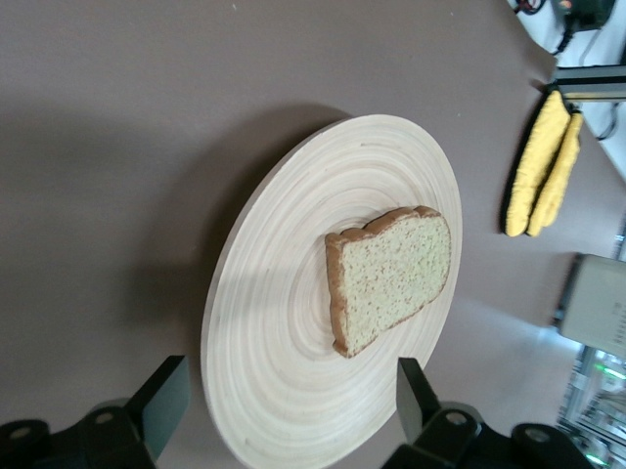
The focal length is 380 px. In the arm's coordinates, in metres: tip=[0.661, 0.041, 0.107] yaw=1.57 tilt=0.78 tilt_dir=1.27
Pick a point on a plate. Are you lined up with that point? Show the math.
Plate: pixel (291, 405)
Where the gripper would land if lowered vertically: (204, 319)
Error right in the picture ≈ 0.075 m
Error up in the picture ≈ -0.117 m
Picture right, in the arm's axes = (cos(yaw), sin(yaw)) = (cos(1.57), sin(1.57)) = (0.001, 1.000)
Picture up, in the arm's axes = (-sin(yaw), cos(yaw)) = (-1.000, 0.001)
Move = error right × picture right + error up × picture up = 0.075 × (0.001, 1.000) + (-0.117) × (-1.000, 0.001) = (0.117, 0.075) m
Target = tip + move = (0.661, 0.041) + (0.117, 0.075) = (0.778, 0.116) m
Distance to move = √(0.117² + 0.075²) = 0.139 m
Lined up (within 0.02 m)? 0.139 ≥ 0.02, so no
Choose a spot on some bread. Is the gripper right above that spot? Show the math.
Bread: pixel (387, 268)
Where the gripper would land if lowered vertically: (204, 319)
Error right in the picture ≈ 0.179 m
Error up in the picture ≈ -0.020 m, after correcting for the viewing angle (in raw pixels, the point is above the landing spot)
Picture right, in the arm's axes = (cos(yaw), sin(yaw)) = (cos(1.57), sin(1.57)) = (0.001, 1.000)
Picture up, in the arm's axes = (-sin(yaw), cos(yaw)) = (-1.000, 0.001)
Move = error right × picture right + error up × picture up = 0.179 × (0.001, 1.000) + (-0.020) × (-1.000, 0.001) = (0.020, 0.179) m
Target = tip + move = (0.661, 0.041) + (0.020, 0.179) = (0.681, 0.220) m
Distance to move = √(0.020² + 0.179²) = 0.180 m
Lined up (within 0.02 m)? 0.180 ≥ 0.02, so no
